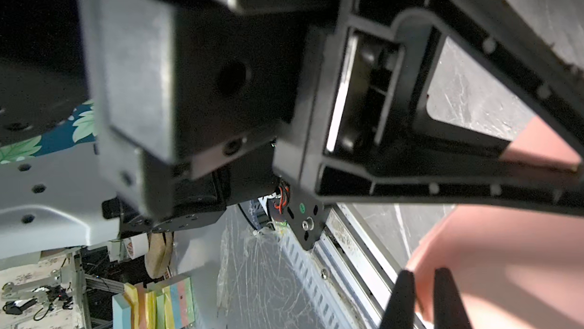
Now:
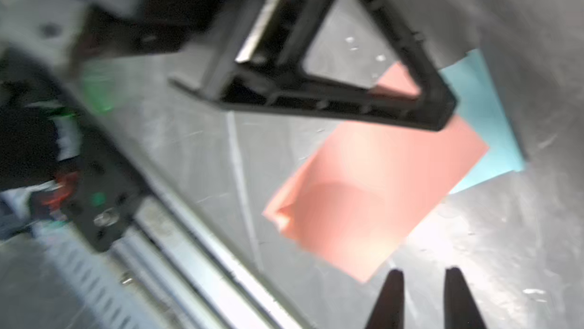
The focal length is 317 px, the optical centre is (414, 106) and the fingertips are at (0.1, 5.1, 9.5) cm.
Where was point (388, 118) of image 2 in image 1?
[536, 201]
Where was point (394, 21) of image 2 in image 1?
[525, 59]
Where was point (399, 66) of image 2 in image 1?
[544, 124]
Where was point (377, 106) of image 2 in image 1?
[513, 186]
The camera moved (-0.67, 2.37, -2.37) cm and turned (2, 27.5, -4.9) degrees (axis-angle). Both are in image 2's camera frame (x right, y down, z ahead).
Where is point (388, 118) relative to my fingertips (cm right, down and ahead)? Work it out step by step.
Match in image 1: (536, 201)
Lens distortion: small
With the camera's turn undone = (536, 201) rotated by (-2, -27.5, 4.9) degrees = (370, 211)
Disparity in y = 211 − 118 = 93 px
Pixels from centre = 211 − 106 = 105 px
Depth = (focal length × move down − pixels from centre × move ahead) / disparity = (317 × 2.37 − 105 × (-2.37)) / 93 = (751.29 − (-248.85)) / 93 = 1000.14 / 93 = 10.8 cm
Right of the camera = (x − centre x) × depth / focal length = (388 − 414) × 10.8 / 317 = -0.9 cm
Down from the camera = (y − centre y) × depth / focal length = (118 − 106) × 10.8 / 317 = 0.4 cm
From the fingertips = (right, down, depth) − fingertips = (-0.9, 0.4, 10.8) − (0.1, 5.1, 9.5) = (-1.0, -4.7, 1.3) cm
Between the fingers? no
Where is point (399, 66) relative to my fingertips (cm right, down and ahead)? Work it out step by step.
Match in image 1: (544, 124)
Lens distortion: small
With the camera's turn undone = (544, 124) rotated by (-2, -27.5, 4.9) degrees = (383, 138)
Disparity in y = 138 − 66 = 72 px
Pixels from centre = 138 − 106 = 32 px
Depth = (focal length × move down − pixels from centre × move ahead) / disparity = (317 × 2.37 − 32 × (-2.37)) / 72 = (751.29 − (-75.84)) / 72 = 827.13 / 72 = 11.5 cm
Right of the camera ≈ -0.5 cm
Down from the camera ≈ -1.3 cm
From the fingertips = (right, down, depth) − fingertips = (-0.5, -1.3, 11.5) − (0.1, 5.1, 9.5) = (-0.6, -6.4, 2.0) cm
Between the fingers? no
